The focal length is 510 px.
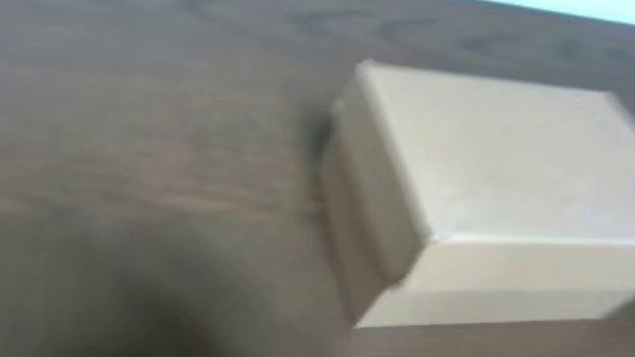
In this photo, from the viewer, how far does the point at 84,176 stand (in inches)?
12.86

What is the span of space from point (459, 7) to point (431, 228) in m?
0.479

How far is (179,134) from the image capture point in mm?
375

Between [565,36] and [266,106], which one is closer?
[266,106]

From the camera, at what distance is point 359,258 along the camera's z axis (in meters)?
0.313

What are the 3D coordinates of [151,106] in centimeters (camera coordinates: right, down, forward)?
(-12.7, -5.5, 38.7)

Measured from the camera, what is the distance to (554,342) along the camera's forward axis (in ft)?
1.151

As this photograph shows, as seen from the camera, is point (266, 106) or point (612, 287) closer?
point (612, 287)

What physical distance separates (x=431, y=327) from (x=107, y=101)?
0.922 ft

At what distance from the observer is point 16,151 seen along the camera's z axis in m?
0.324

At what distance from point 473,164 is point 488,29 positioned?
397 mm

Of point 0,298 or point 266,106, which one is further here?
point 266,106

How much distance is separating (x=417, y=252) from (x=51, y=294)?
199 millimetres

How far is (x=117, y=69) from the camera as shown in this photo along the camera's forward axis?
1.318 ft

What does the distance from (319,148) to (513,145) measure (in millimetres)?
154

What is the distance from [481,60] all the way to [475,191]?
0.348 m

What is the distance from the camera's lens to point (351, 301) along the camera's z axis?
320 millimetres

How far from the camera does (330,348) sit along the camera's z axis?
11.76 inches

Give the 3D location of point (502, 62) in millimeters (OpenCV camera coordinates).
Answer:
(200, -126, 581)

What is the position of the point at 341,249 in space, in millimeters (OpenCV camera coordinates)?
(15, 47, 339)

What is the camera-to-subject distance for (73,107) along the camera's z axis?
14.28 inches

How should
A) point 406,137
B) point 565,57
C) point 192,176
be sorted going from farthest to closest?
1. point 565,57
2. point 192,176
3. point 406,137

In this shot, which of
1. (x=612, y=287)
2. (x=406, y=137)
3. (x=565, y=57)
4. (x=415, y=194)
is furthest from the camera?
(x=565, y=57)
